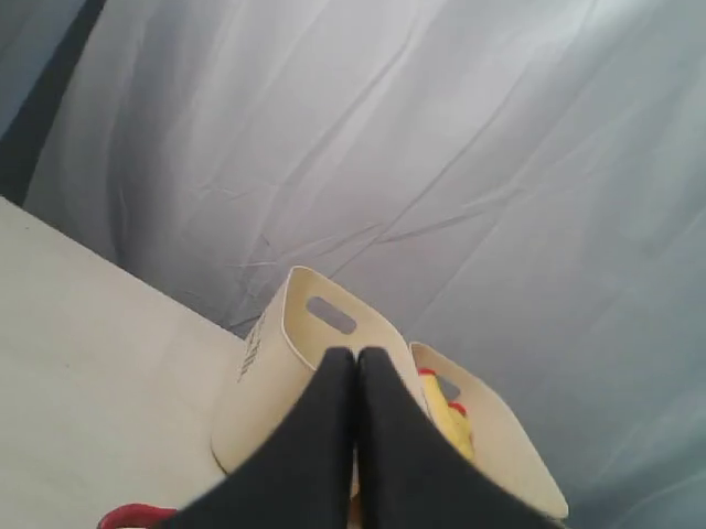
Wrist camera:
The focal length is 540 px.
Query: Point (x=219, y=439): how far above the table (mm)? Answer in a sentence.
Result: It's 21mm up.
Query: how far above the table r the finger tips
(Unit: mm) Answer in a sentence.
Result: The drop is 306mm.
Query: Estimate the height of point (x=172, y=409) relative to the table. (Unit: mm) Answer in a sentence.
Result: Its height is 0mm.
